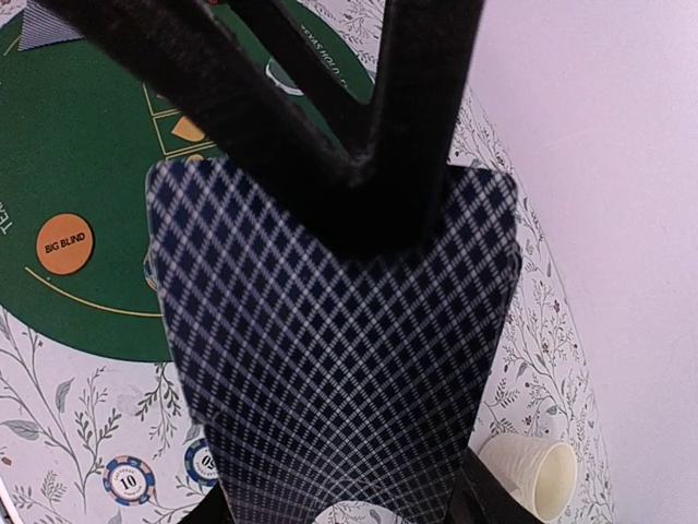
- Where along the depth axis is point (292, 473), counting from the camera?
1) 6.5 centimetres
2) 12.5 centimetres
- 1
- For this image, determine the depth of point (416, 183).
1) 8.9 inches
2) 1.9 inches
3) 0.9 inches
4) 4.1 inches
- 2
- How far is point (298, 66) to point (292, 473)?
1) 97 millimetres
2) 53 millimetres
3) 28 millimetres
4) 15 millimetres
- 1
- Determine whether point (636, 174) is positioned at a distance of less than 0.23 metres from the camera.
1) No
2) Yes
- 1
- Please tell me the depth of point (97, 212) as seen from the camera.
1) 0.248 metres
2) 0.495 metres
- 1
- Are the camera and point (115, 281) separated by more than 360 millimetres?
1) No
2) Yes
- 1
